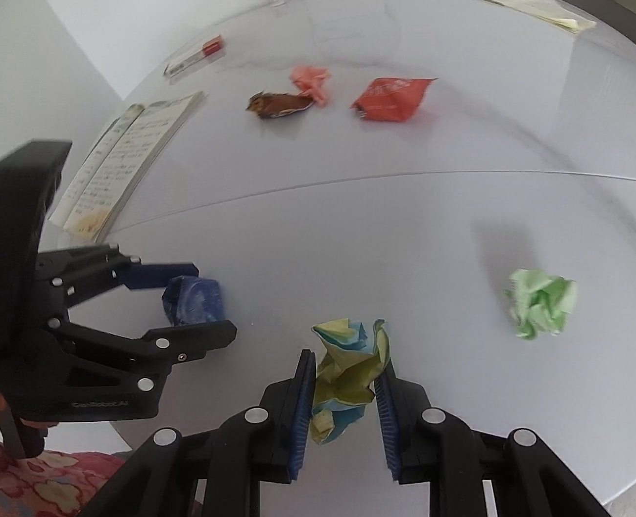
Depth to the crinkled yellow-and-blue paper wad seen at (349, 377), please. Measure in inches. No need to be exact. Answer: 4in
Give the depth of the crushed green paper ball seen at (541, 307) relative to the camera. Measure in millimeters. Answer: 114mm
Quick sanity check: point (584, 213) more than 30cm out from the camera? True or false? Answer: false
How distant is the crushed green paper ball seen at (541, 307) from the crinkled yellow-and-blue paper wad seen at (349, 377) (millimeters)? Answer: 100mm
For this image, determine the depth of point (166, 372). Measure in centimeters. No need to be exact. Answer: 13cm
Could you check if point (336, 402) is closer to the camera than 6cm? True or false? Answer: false
